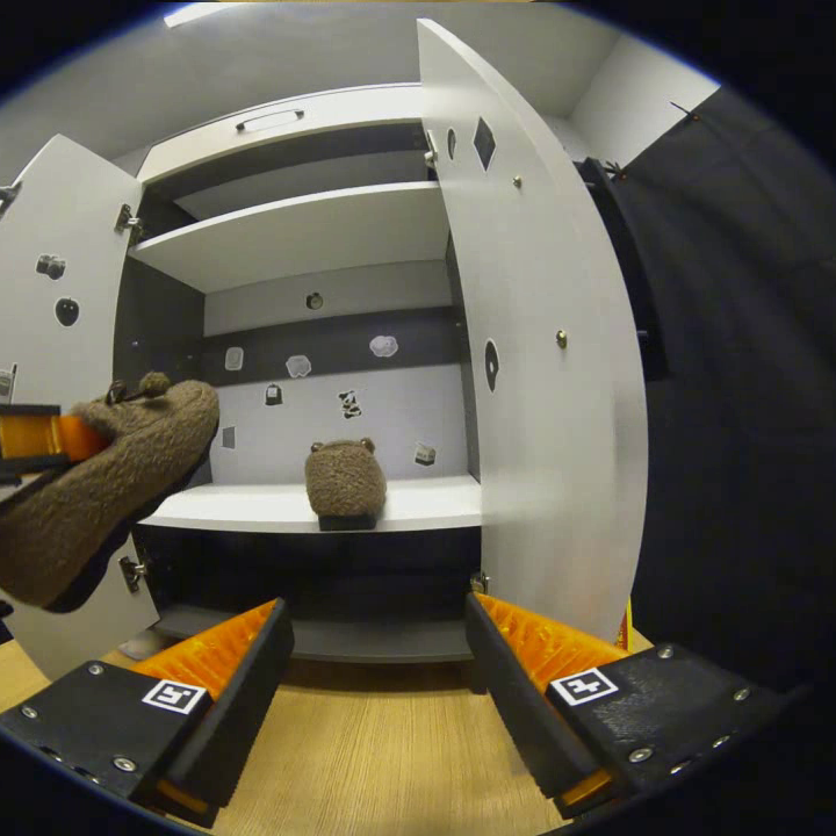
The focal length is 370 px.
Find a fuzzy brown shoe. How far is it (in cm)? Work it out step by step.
Position in the image: (345, 474)
Endpoints: (305, 489), (385, 481)
Size in pixels = √((385 - 305)² + (489 - 481)²) = 80 px
Actual size ≈ 7.7 cm
Depth = focal length · actual size / size in pixels = 370 · 7.7 / 80 = 35.6 cm
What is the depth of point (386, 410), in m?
0.681
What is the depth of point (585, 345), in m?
0.121
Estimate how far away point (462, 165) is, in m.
0.238
